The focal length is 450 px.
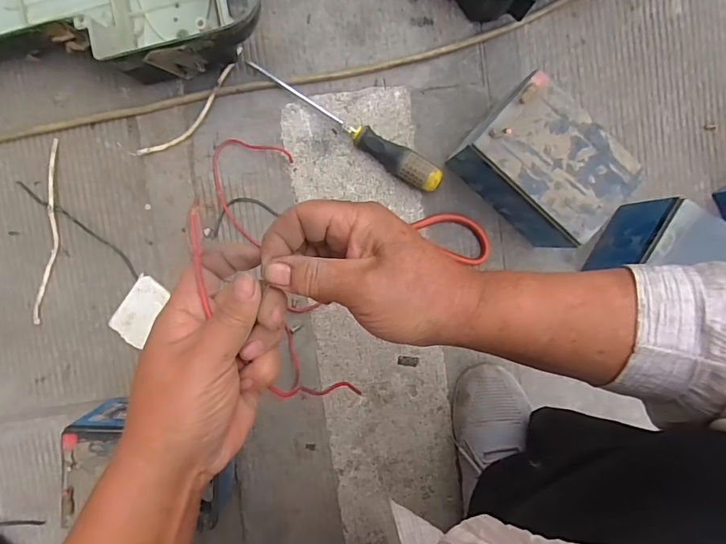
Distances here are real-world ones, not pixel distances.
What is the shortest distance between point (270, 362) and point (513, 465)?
340 millimetres

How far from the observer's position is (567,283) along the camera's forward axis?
247 millimetres

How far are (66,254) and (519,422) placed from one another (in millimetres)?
560

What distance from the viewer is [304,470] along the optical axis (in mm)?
539

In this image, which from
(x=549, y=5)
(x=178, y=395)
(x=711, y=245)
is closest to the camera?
(x=178, y=395)

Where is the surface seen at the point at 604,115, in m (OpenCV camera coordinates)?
(0.287, -0.187, 0.552)

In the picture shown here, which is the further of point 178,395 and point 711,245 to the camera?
point 711,245

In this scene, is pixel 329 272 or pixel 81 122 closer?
pixel 329 272

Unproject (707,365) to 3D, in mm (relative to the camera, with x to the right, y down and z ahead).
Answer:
(170, 46, 231)

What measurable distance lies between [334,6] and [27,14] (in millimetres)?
345

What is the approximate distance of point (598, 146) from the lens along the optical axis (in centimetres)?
44.9

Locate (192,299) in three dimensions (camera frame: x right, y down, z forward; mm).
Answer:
(-99, 16, 253)

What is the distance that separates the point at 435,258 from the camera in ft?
0.792

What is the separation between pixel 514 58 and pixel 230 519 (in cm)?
64.9

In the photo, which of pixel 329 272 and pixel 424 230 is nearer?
pixel 329 272

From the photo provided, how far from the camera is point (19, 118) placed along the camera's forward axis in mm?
503

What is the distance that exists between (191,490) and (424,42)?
0.512 metres

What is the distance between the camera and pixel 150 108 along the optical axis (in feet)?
1.669

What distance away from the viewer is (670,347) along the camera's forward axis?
23.4 cm

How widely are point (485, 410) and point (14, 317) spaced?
562mm

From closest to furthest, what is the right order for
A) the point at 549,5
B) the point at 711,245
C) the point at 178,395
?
the point at 178,395 < the point at 711,245 < the point at 549,5

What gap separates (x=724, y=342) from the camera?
226 millimetres

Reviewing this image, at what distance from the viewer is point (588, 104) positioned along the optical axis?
1.797 feet
